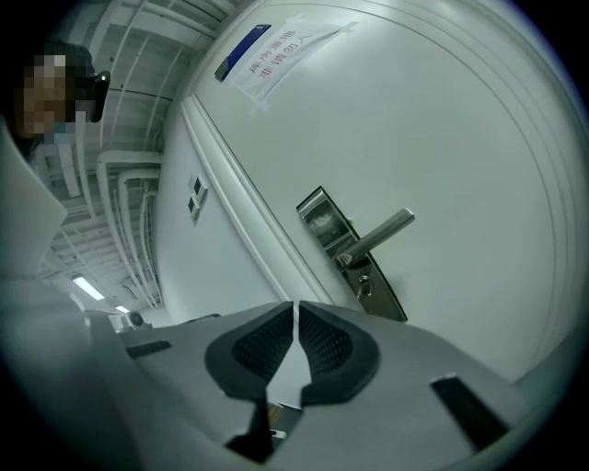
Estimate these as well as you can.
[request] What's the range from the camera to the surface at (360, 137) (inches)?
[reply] The camera sees the surface at (360, 137) at a depth of 7.9 in.
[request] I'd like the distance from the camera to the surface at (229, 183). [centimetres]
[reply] Relative to the camera, the surface at (229, 183) sits at a depth of 35.9 cm.
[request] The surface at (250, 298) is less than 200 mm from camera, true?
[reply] No
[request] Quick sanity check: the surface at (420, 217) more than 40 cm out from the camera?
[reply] No
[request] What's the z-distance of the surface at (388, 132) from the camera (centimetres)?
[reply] Relative to the camera, the surface at (388, 132) sits at a depth of 17.6 cm.
